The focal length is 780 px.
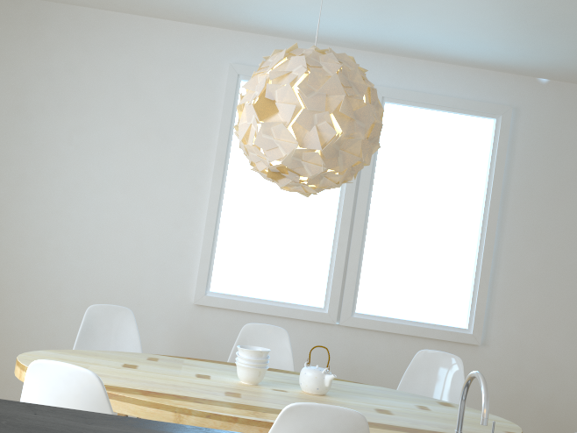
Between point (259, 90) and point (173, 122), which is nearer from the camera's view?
point (259, 90)

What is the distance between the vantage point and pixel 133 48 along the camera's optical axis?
501cm

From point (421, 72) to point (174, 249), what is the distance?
2.00 meters

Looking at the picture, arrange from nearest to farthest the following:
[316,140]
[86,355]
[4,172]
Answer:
[316,140] → [86,355] → [4,172]

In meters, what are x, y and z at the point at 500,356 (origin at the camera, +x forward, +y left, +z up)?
(5.17, -1.38, -0.92)

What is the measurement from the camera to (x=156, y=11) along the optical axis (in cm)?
488

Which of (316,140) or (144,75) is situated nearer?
(316,140)

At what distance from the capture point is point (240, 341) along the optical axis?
14.2 feet

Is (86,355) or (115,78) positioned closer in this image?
(86,355)

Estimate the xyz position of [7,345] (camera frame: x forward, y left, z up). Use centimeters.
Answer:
(489, 180, -83)

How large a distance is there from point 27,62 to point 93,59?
42cm

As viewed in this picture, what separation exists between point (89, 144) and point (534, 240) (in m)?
2.98

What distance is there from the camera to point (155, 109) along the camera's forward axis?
5015 mm

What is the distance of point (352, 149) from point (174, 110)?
2167 mm

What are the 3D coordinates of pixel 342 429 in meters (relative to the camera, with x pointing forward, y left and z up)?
(2.36, -0.16, -0.64)

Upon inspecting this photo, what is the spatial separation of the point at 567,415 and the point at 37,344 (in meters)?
3.48

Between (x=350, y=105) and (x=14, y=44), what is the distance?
9.23 feet

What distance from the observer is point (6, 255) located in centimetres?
491

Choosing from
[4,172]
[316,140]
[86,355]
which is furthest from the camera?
[4,172]

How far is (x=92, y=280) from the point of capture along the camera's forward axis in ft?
16.2

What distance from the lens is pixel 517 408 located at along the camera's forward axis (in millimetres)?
5166

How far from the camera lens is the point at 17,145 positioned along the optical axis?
16.2ft

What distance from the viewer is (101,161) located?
4.97 m
